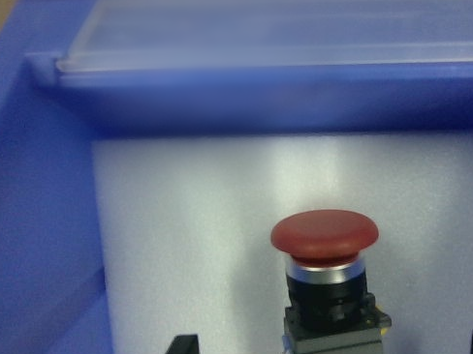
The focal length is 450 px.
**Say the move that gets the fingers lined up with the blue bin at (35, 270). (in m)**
It needs 0.092 metres left and 0.033 metres up.

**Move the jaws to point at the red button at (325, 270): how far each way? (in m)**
Go 0.003 metres left and 0.027 metres up.

